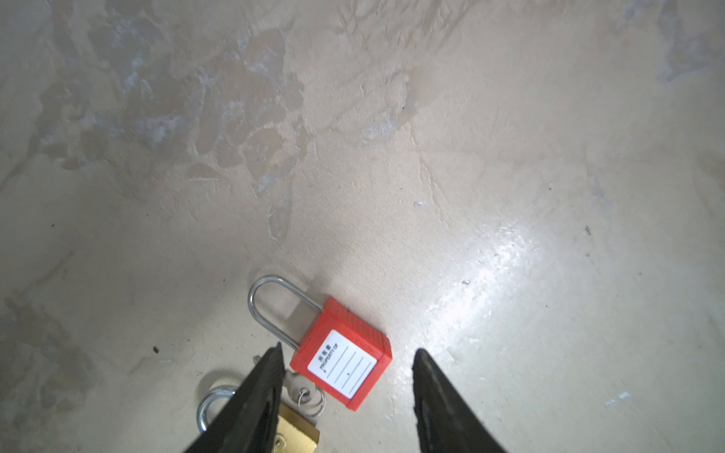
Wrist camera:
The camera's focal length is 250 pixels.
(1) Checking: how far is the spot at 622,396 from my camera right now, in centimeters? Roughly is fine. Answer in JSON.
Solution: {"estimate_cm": 16}
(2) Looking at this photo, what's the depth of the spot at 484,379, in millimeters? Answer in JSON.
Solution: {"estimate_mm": 159}
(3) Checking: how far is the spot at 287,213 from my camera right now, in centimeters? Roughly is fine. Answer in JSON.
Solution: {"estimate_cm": 16}
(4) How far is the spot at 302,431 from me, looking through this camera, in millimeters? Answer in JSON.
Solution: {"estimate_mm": 153}
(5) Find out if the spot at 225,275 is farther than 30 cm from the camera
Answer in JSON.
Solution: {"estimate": false}
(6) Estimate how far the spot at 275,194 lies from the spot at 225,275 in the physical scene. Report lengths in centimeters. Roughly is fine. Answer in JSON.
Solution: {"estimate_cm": 6}
